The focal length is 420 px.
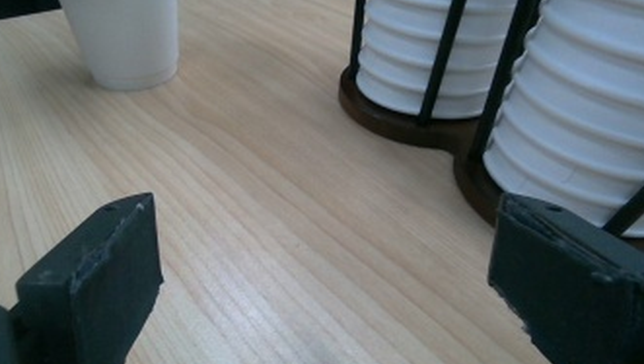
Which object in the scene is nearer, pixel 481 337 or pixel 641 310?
pixel 641 310

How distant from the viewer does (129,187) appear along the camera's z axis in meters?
0.20

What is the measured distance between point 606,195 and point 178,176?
0.19 meters

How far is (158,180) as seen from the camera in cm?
20.8

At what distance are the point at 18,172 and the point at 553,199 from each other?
254mm

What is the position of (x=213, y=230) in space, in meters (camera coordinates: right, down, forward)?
(-0.049, 0.022, 0.185)

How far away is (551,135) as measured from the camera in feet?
0.57

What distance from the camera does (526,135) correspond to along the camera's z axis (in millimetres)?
183

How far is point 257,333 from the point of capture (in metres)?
0.15

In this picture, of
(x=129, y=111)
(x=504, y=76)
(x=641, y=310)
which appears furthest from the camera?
(x=129, y=111)

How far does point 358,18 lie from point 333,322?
18.4 cm

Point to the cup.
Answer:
(123, 16)

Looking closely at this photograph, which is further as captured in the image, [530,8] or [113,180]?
[113,180]

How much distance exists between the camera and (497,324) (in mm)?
160

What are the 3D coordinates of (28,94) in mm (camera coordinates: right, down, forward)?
(-196, -59, 266)

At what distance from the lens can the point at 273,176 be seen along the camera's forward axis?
21.8 centimetres

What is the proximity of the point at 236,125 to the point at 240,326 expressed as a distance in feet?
0.44

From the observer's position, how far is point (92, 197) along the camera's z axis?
0.20m
